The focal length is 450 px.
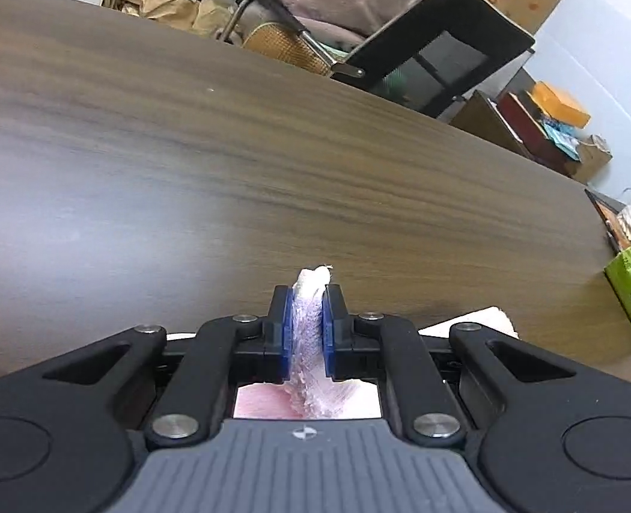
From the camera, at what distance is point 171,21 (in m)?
1.196

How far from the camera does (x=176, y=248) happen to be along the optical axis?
230 mm

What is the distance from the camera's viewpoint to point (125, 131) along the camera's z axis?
258 millimetres

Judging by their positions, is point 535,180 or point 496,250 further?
point 535,180

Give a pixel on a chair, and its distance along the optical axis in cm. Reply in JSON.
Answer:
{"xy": [438, 52], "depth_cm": 85.2}

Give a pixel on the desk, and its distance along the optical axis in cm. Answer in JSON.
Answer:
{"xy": [186, 153], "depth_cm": 27.6}

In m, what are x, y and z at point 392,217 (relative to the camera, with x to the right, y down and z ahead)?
(0.061, -0.030, 0.353)

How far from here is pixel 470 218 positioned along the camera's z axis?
1.391 feet

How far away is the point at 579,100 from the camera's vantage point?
1.564m

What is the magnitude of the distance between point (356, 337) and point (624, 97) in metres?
1.858

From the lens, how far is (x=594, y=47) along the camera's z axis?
147.6cm

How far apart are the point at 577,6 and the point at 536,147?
85.9 centimetres

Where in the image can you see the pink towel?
[312, 358]

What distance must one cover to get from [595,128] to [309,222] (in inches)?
67.68

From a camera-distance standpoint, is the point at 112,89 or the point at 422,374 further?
the point at 112,89

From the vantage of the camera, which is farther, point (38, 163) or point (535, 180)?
point (535, 180)

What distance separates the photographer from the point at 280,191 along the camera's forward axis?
11.91 inches

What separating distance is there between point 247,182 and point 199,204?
0.045 m

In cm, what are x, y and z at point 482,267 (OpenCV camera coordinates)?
(14.6, 1.3, 37.8)

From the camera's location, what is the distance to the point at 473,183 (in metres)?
0.485
